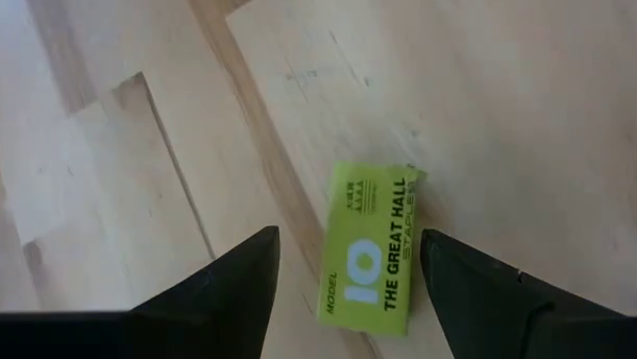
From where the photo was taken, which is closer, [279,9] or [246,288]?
[246,288]

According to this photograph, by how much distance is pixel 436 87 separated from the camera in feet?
0.346

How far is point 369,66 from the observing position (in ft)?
0.362

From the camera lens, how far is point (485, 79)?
10.3cm

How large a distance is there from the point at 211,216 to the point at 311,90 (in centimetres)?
5.6

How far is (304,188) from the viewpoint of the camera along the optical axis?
11.2 cm

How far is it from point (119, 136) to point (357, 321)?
0.110 meters

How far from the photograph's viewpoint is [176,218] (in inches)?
4.81

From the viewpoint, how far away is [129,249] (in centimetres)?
12.5

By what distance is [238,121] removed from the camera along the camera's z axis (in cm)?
12.0

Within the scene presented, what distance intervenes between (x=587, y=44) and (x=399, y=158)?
0.205 feet

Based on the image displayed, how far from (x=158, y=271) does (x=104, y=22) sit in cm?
10.5

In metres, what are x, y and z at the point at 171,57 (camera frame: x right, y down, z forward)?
(-0.057, -0.047, 0.130)

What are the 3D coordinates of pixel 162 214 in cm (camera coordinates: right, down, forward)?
(-5.7, 1.3, 12.3)

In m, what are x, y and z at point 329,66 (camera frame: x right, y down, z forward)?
(0.004, -0.038, 0.113)

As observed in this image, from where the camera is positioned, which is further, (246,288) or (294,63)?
(294,63)

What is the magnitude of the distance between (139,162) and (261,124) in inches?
2.02

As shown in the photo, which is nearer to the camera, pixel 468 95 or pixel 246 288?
pixel 246 288

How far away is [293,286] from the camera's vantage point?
11.1 centimetres

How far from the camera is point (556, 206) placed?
97 millimetres

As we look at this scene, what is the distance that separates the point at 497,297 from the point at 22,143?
185 mm
